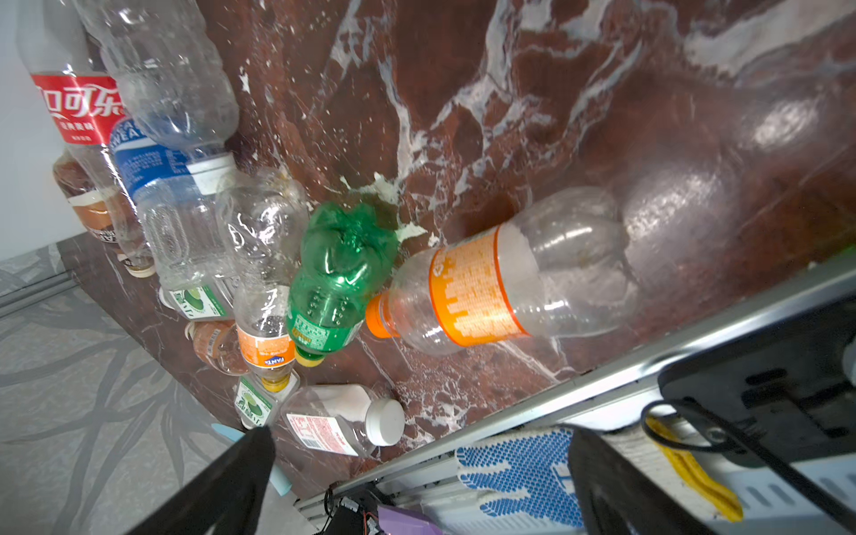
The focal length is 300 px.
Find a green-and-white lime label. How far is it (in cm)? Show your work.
Pixel: (251, 404)
Endpoints: (237, 390), (266, 419)
Span in the image = sqrt((266 - 237)^2 + (419 - 390)^2) = 41 px
Actual span ≈ 5.4 cm
Depth = focal length * actual span / span in the image = 300 * 5.4 / 41 = 39.5 cm
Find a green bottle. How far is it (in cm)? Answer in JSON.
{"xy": [349, 251], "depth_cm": 18.3}
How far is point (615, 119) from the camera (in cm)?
13.9
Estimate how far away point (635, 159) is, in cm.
14.2
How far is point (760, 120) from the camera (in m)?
0.120
